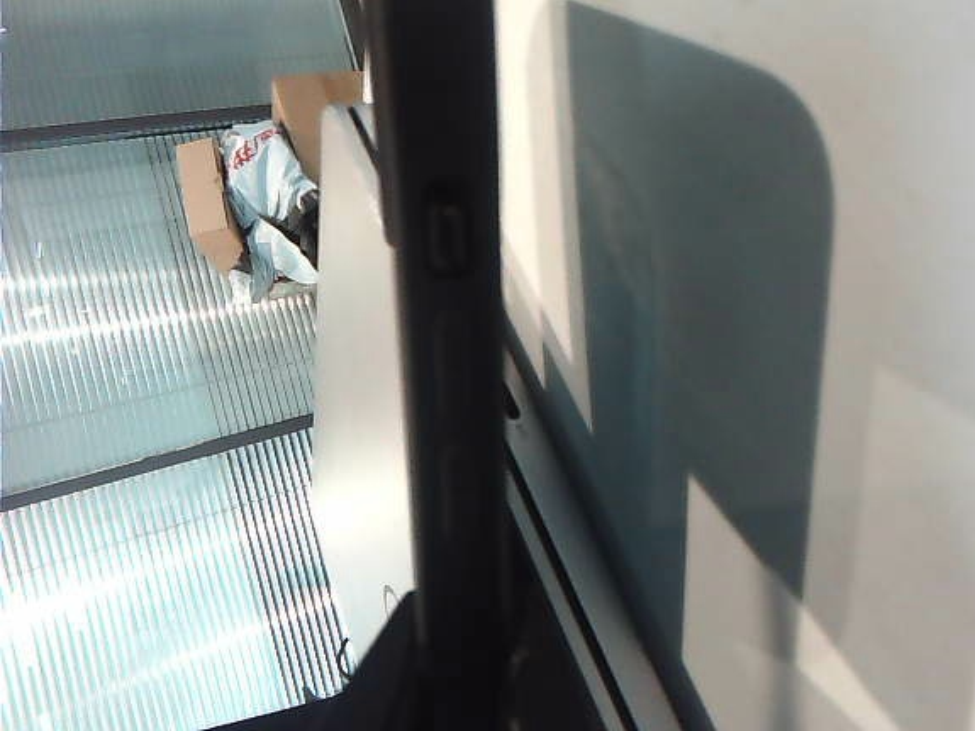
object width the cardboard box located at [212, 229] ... 0.10 meters
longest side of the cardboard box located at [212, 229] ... 0.37 meters
